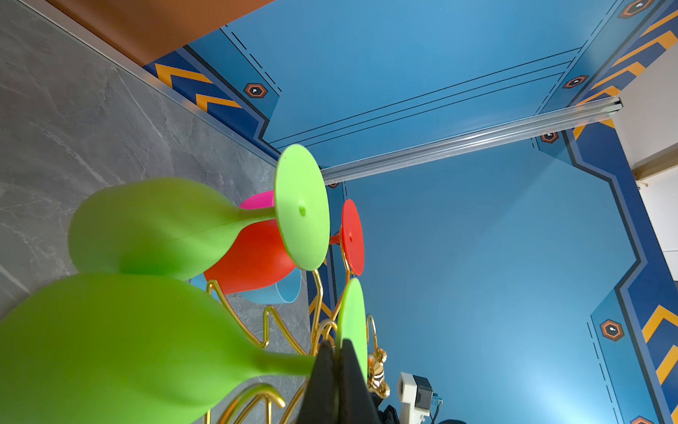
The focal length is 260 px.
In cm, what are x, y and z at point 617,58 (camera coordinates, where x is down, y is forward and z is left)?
(-31.1, 55.7, -60.2)

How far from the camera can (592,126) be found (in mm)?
730

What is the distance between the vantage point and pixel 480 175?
2.620 feet

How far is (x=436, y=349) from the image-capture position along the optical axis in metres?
0.757

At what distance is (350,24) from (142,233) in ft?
1.338

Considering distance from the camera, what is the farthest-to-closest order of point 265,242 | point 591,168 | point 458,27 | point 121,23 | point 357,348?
1. point 591,168
2. point 458,27
3. point 121,23
4. point 265,242
5. point 357,348

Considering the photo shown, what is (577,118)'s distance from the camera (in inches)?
28.57

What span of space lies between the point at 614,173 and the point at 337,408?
3.216ft

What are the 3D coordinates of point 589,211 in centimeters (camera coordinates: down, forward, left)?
(-0.2, 69.8, -67.2)

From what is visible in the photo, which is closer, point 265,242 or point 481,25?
point 265,242

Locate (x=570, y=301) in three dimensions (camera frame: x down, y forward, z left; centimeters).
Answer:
(21.7, 67.8, -60.0)

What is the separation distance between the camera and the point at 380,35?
433mm

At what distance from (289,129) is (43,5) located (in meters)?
0.432

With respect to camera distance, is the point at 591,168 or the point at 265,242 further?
the point at 591,168

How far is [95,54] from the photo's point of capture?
344 mm

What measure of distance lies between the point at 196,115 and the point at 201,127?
2.1 centimetres

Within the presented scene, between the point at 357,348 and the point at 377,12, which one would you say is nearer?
the point at 357,348

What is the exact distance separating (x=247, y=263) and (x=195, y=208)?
113 mm

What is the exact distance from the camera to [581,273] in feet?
2.235

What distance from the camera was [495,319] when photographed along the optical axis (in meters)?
0.723

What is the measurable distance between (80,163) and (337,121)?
1.627 ft

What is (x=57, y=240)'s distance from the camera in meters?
0.280

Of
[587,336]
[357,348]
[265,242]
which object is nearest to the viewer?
[357,348]
